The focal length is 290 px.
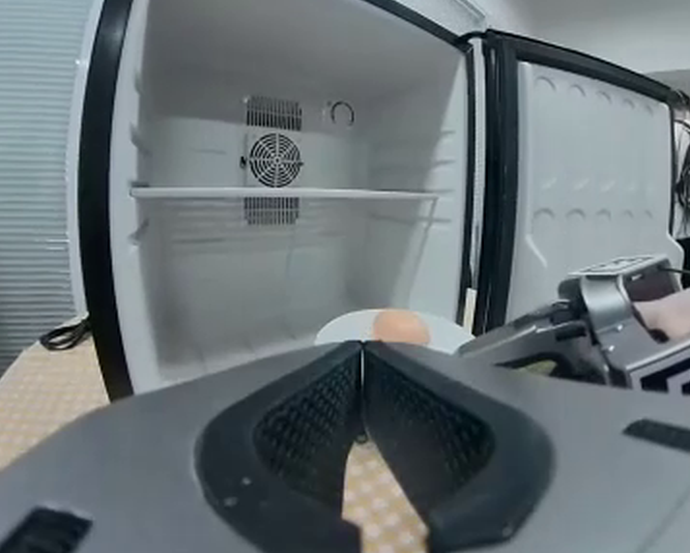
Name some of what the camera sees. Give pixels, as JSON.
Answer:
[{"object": "plate", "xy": [343, 329]}]

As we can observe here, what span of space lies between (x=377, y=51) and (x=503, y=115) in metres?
0.181

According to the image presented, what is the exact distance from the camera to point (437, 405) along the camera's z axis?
3.14 inches

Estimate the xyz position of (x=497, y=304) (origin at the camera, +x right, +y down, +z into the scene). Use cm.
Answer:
(19.6, 4.3, 36.0)

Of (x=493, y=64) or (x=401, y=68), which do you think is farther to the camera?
(x=401, y=68)

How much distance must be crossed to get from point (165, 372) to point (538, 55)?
612mm

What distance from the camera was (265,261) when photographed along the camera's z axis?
0.455 metres

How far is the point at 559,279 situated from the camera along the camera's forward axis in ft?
1.176

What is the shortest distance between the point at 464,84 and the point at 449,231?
0.664ft

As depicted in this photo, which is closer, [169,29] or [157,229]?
[169,29]

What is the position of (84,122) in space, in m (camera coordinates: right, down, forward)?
(-0.173, -0.089, 0.135)

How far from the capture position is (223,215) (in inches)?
15.73

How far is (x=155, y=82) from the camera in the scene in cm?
27.6

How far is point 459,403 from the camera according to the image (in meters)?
0.073

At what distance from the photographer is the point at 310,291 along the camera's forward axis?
509 millimetres

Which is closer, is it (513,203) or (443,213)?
(513,203)

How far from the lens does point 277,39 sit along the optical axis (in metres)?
0.259

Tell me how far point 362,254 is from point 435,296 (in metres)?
0.172
